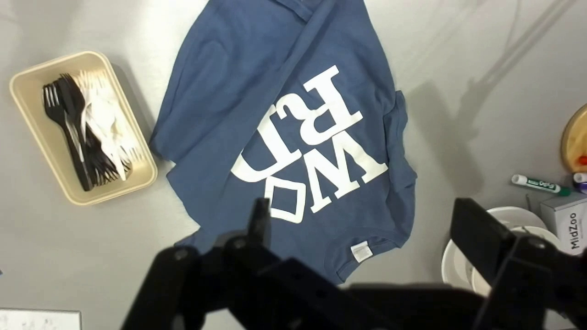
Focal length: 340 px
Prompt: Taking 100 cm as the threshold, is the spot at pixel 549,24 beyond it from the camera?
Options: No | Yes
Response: No

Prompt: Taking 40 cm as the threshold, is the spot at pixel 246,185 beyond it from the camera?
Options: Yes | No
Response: Yes

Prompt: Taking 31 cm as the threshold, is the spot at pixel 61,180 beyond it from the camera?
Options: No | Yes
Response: Yes

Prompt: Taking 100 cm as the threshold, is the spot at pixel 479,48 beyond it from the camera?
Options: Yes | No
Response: No

